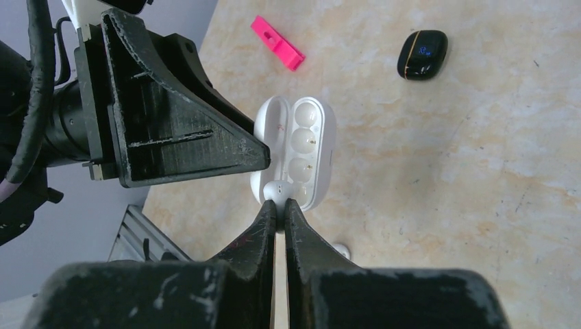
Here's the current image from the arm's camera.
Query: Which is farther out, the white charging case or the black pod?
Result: the black pod
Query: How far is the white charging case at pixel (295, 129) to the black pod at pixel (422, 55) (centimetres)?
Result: 21.0 cm
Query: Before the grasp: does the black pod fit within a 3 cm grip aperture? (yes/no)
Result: no
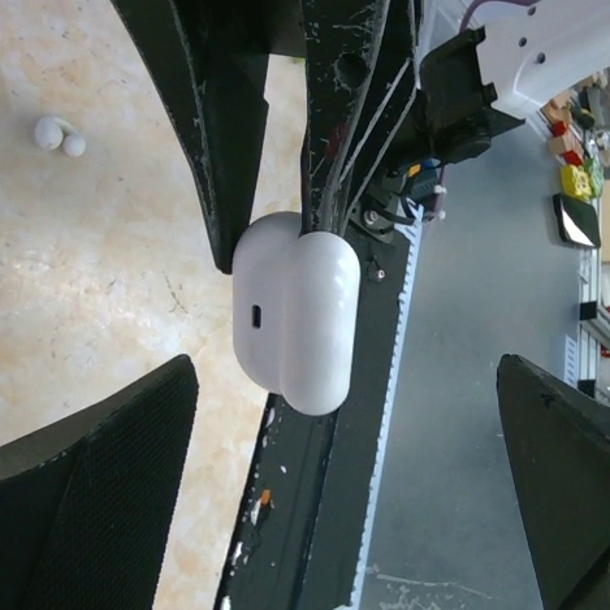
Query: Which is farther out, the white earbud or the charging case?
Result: the white earbud
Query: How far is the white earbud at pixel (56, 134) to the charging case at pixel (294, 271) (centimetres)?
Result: 23.0 cm
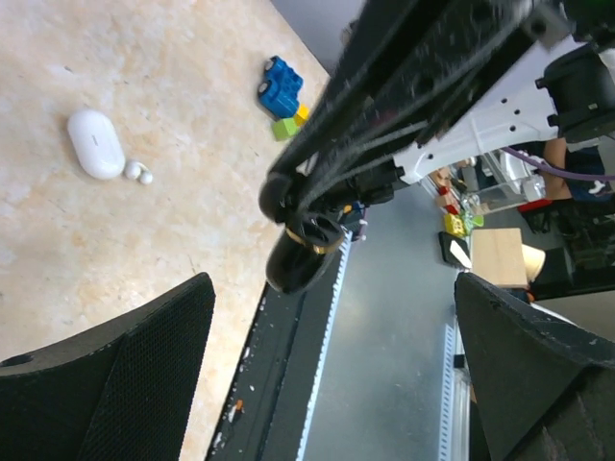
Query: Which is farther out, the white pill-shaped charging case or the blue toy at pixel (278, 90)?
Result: the blue toy
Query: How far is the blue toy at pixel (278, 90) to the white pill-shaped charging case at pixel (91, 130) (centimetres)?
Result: 28.1 cm
